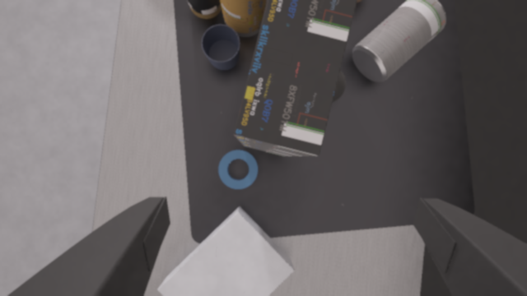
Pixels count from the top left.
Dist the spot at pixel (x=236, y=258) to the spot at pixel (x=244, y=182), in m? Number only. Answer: 0.106
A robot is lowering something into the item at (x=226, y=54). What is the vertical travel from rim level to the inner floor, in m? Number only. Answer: 0.047
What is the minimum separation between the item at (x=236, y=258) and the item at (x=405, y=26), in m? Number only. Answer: 0.276
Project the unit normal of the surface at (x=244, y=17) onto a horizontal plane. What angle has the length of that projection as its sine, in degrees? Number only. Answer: 90
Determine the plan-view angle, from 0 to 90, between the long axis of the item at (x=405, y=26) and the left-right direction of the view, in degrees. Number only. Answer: 42
